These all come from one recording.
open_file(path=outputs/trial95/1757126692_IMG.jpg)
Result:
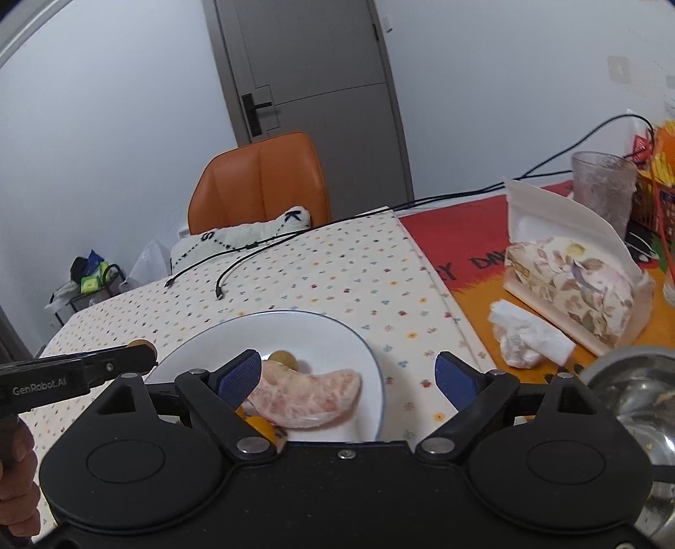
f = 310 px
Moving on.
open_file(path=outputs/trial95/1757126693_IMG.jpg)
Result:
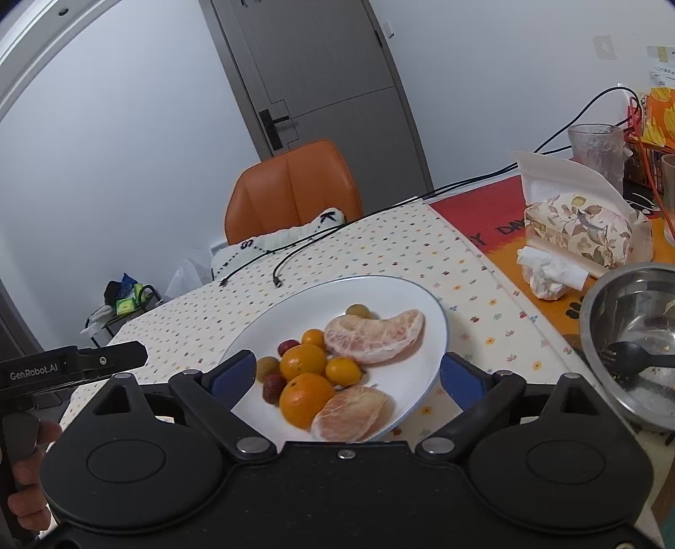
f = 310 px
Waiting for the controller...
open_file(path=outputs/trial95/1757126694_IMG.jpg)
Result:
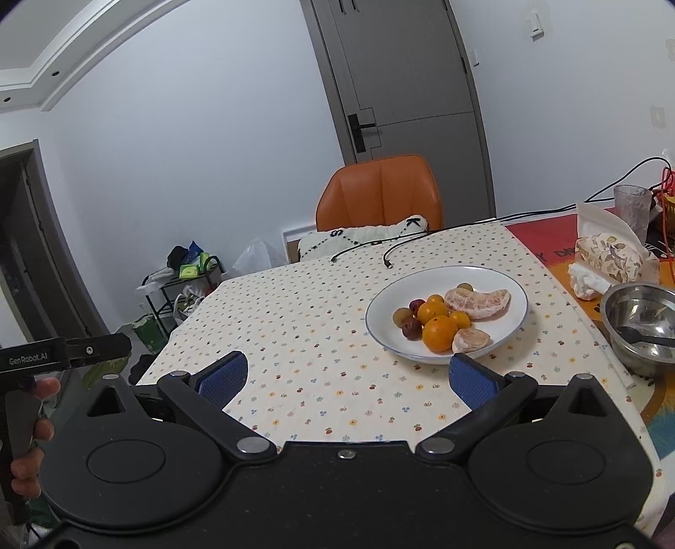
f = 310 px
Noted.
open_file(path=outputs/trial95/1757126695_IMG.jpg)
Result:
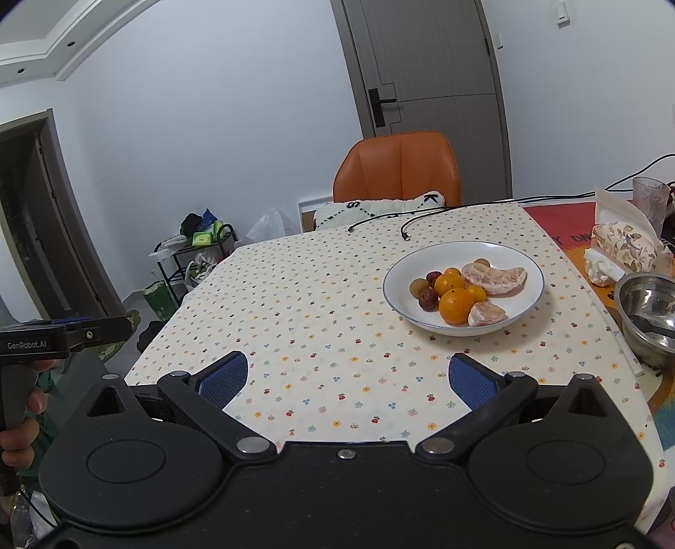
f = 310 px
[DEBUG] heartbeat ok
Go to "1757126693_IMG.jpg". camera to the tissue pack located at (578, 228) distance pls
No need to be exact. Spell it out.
twenty-four centimetres
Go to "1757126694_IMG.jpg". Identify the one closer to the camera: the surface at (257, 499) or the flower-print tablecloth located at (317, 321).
the surface at (257, 499)
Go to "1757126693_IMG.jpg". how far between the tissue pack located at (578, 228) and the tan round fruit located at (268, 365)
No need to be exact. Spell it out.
thirty-one centimetres
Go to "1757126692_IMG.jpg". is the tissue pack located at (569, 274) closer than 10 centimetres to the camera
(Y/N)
N
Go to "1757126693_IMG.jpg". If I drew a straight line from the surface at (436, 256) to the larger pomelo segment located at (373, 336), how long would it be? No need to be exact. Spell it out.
seventeen centimetres
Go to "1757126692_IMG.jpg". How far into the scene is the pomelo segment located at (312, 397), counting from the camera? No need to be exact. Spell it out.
twenty centimetres
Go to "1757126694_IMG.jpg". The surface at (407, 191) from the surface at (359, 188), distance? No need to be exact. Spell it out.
eighteen centimetres
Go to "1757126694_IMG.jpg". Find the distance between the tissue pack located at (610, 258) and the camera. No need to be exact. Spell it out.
thirty-three centimetres
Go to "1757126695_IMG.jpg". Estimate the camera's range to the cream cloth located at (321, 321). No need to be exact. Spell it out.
forty-two centimetres
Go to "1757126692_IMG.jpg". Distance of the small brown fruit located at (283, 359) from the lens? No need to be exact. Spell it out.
twenty-three centimetres
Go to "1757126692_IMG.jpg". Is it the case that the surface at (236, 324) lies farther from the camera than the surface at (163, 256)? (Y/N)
N
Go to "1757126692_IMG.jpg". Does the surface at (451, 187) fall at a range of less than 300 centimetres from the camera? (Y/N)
Y
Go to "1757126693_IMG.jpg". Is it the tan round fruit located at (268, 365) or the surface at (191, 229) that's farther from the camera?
the surface at (191, 229)
